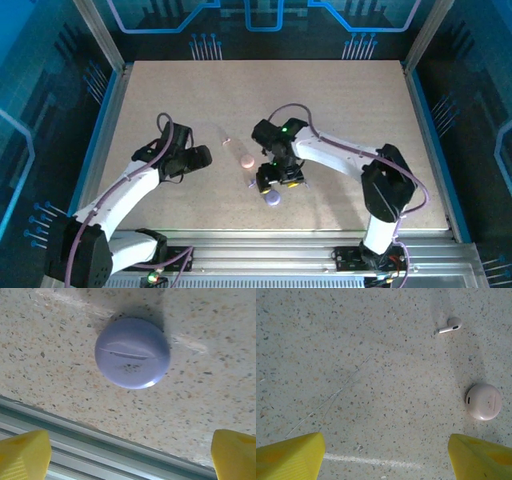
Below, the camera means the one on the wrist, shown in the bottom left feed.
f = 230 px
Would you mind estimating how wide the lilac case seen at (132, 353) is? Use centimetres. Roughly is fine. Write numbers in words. five centimetres
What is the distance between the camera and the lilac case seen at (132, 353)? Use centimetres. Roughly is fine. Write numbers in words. fourteen centimetres
